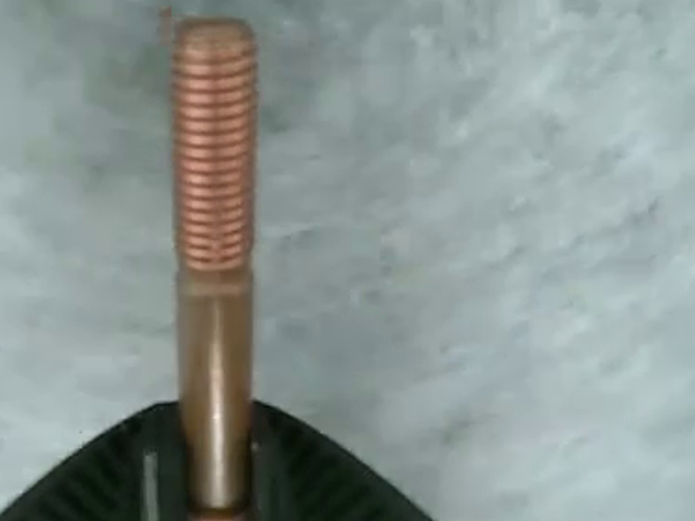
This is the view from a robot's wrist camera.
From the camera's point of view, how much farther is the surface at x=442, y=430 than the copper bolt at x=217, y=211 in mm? 87
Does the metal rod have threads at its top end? Yes, the top end of the rod is threaded.
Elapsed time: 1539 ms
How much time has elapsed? The elapsed time is 1539 ms.
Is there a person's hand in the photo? No, there isn't.
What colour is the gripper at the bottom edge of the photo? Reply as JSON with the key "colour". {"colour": "black"}
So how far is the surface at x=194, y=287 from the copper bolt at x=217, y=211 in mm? 11
